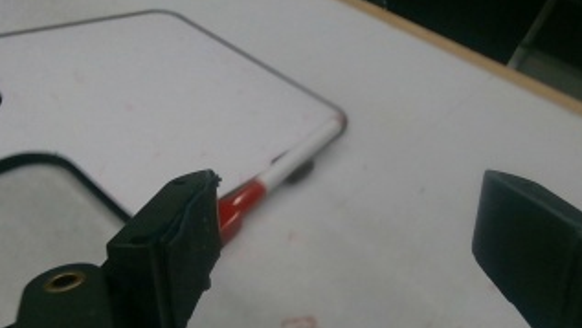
- More than 5 centimeters between the camera and the spot at pixel column 566, row 270? (yes/no)
= yes
- In this picture, how far from the camera is the marker at pixel column 270, row 185? Use cm. Number only.
= 20.7
- Which has the larger distance to the camera, the spot at pixel column 120, row 244 or the spot at pixel column 98, row 226?
= spot at pixel column 98, row 226
- Between the spot at pixel column 287, row 134 and the spot at pixel column 90, row 292, which is further from where the shot was taken?
= spot at pixel column 287, row 134
- How far away does the spot at pixel column 562, row 226 sit from the point where this was shot? Use cm. Number only.
= 7.2
- Please tell me the depth of the spot at pixel column 540, row 301 as seen from the camera. Use cm. Number only.
= 7.6
- Kindly provide the distance between the spot at pixel column 287, row 134 and the marker at pixel column 270, row 185. Use cm. Number only.
= 4.9
